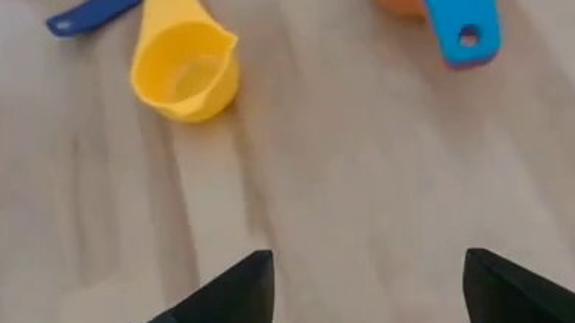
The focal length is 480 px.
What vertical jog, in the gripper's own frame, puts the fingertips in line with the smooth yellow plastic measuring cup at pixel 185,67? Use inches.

up by 0.7 inches

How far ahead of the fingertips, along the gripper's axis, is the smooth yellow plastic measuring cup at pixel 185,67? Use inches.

9.1 inches

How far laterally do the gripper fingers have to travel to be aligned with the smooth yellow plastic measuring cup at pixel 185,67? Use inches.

left by 4.0 inches

